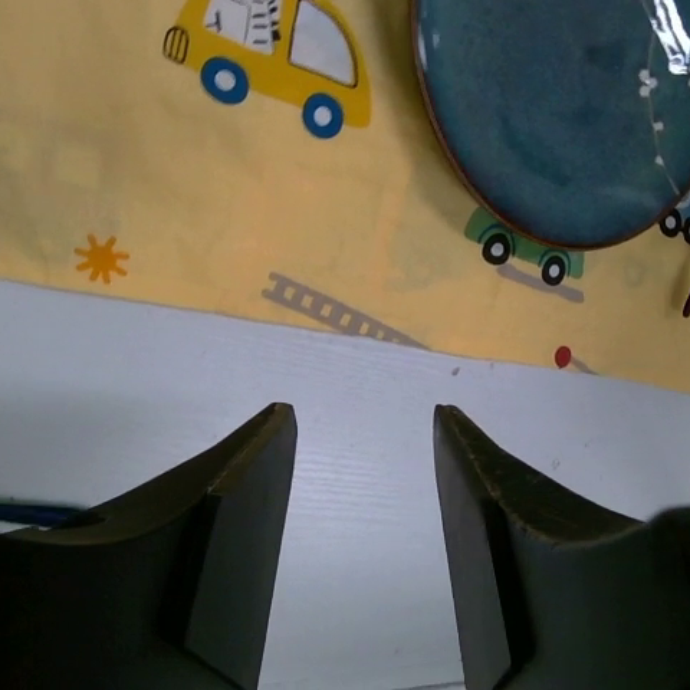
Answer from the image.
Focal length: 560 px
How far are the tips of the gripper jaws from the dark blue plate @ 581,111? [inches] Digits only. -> 9.5
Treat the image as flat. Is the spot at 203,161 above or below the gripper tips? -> above
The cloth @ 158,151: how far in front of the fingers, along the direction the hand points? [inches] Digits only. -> 4.8
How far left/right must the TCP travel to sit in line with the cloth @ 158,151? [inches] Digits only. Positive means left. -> +3.3
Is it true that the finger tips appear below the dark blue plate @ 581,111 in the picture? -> yes
